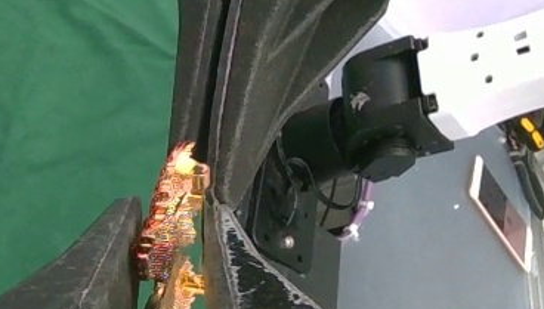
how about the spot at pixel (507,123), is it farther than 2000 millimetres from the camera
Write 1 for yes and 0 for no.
0
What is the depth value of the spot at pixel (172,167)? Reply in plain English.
Its depth is about 139 millimetres.
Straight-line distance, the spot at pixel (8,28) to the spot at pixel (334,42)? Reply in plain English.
Around 274 millimetres.
